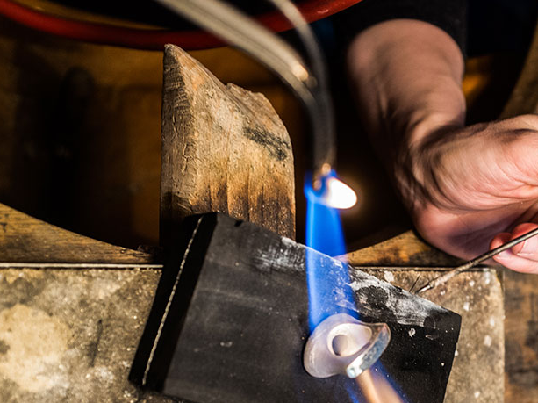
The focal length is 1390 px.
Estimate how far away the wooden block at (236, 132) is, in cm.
58.5
